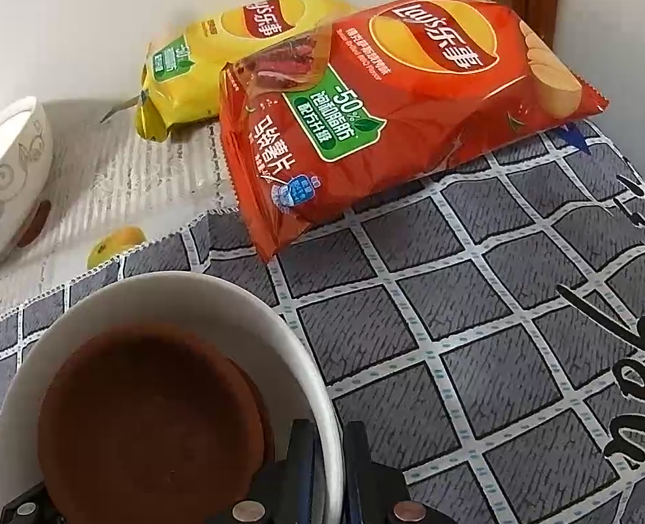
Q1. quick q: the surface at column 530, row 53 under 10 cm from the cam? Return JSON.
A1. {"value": false}

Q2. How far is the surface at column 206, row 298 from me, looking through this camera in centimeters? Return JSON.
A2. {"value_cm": 11.8}

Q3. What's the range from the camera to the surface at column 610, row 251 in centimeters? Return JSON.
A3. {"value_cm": 15.2}

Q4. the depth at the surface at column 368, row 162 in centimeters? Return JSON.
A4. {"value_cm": 15.9}

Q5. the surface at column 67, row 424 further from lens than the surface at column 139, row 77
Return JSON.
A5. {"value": false}

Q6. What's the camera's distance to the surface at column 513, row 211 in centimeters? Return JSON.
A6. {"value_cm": 18.0}

